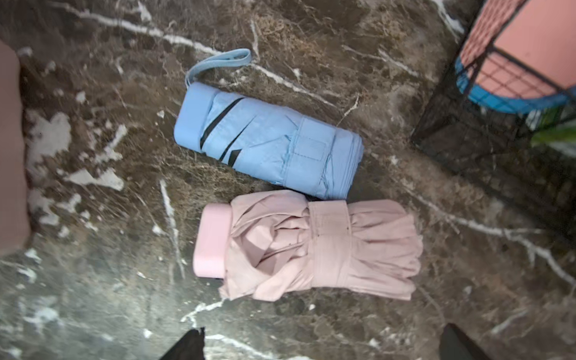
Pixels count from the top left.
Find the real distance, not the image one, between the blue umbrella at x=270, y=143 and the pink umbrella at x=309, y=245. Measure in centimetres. 8.1 cm
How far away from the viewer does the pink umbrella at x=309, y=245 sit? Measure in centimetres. 19.0 cm
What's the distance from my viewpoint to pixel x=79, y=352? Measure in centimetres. 23.0 cm
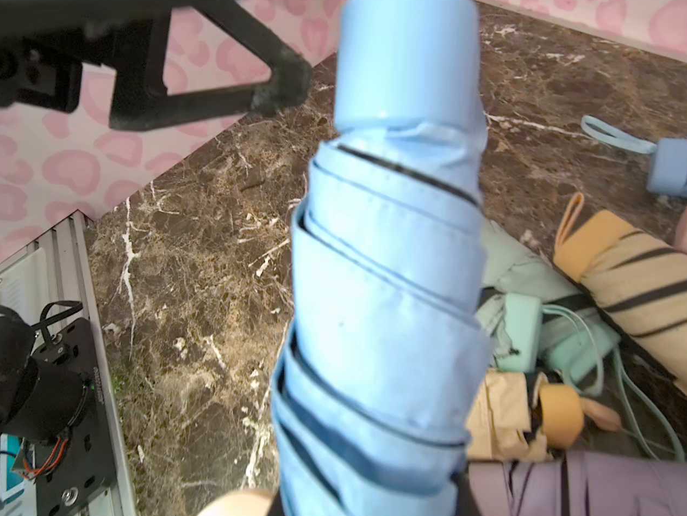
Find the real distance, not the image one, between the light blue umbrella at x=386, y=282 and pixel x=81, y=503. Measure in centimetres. 42.0 cm
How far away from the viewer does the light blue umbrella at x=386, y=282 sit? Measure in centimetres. 6.0 cm
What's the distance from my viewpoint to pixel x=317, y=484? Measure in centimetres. 6.0 cm
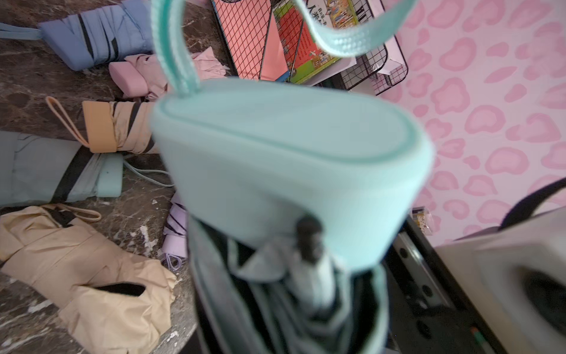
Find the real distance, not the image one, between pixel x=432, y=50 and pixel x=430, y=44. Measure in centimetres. 1.7 cm
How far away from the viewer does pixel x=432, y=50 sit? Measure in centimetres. 56.6 cm
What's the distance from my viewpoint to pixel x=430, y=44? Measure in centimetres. 56.6 cm
